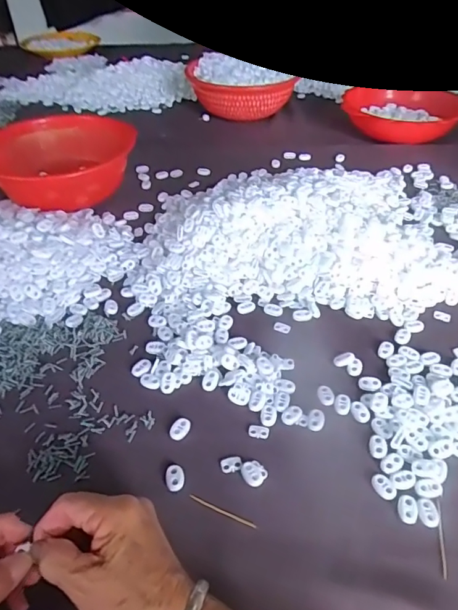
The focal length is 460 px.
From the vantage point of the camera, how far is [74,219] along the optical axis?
65.3 cm

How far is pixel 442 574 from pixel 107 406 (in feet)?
1.043

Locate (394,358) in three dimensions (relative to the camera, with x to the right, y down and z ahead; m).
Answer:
(0.178, 0.058, 0.493)

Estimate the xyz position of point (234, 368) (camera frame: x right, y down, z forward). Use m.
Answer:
(0.006, 0.067, 0.482)

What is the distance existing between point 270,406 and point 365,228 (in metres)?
0.281

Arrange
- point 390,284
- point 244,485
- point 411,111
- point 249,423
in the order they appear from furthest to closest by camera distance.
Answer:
point 411,111
point 390,284
point 249,423
point 244,485

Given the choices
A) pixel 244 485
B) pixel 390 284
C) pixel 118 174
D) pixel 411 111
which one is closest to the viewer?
pixel 244 485

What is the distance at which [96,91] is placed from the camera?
1.143 metres

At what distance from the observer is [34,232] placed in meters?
0.581

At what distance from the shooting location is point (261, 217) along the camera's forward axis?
61.6cm

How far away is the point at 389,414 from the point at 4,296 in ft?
1.466

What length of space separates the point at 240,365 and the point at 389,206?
15.45 inches

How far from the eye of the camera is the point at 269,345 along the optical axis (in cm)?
51.3

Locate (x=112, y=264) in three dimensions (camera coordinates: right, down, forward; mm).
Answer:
(-155, -55, 609)

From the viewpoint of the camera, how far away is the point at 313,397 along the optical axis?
45.9cm

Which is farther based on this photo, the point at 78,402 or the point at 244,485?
the point at 78,402

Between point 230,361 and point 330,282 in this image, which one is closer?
point 230,361

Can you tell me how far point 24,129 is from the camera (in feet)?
2.473

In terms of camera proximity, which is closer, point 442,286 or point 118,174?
point 442,286

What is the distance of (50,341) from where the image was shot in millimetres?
517

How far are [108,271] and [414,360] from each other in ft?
1.274

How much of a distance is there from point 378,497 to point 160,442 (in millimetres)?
195

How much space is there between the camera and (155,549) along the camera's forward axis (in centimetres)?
29.6
